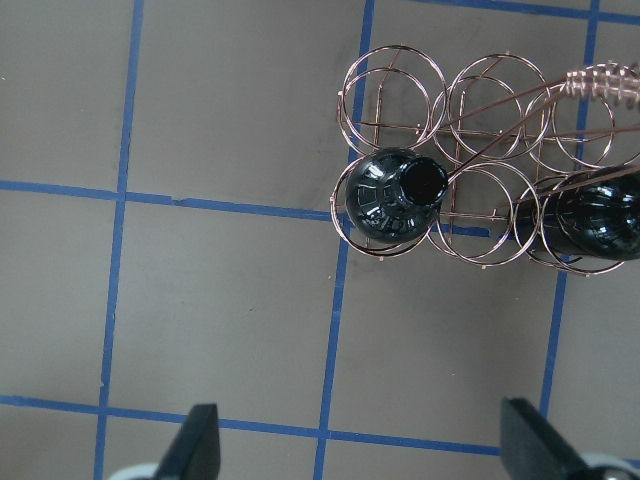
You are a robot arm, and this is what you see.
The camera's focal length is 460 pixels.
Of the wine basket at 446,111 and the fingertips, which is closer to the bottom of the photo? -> The fingertips.
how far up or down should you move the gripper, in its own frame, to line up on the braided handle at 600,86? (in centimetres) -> Up: 11.6cm.
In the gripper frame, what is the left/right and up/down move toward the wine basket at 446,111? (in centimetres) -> Right: 10.9cm and up: 15.7cm.
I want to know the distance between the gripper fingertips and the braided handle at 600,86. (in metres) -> Approx. 0.153m.
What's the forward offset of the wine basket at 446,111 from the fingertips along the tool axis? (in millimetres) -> Approx. 308mm.
